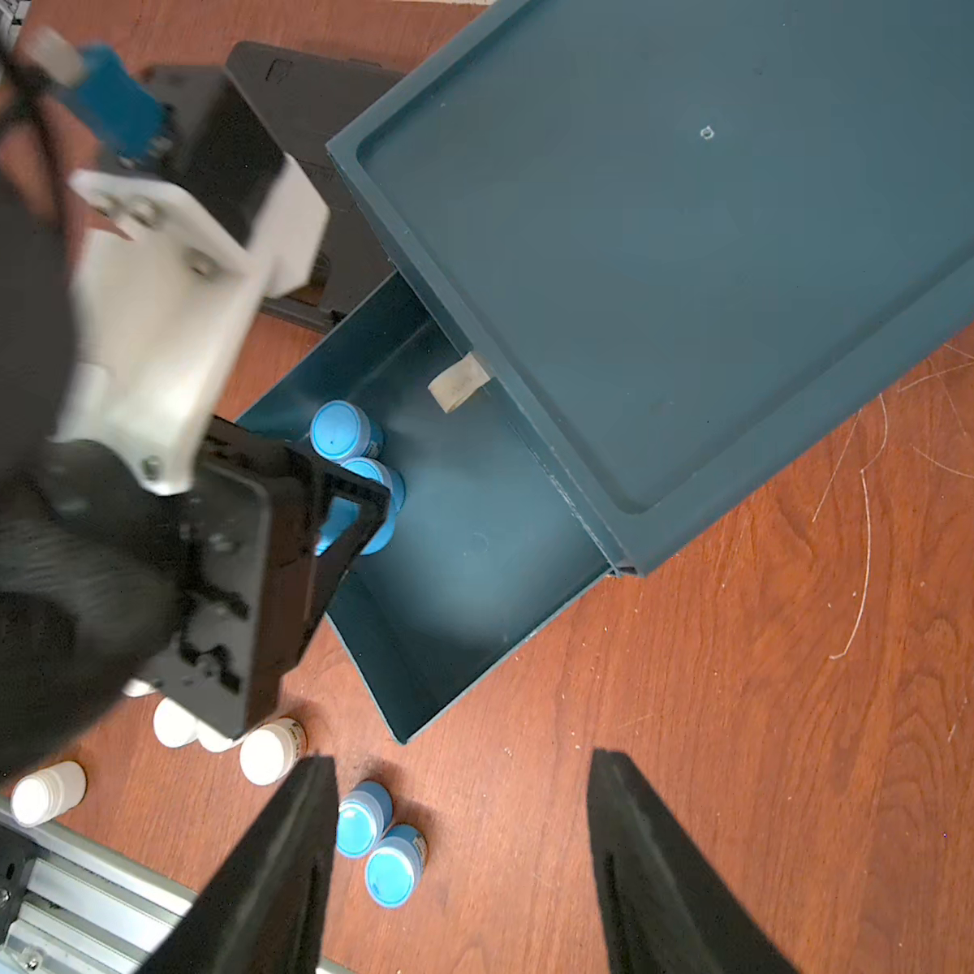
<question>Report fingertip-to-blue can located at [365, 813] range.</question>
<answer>The Euclidean distance from the gripper fingertips to the blue can located at [365, 813] is 306 mm.</answer>
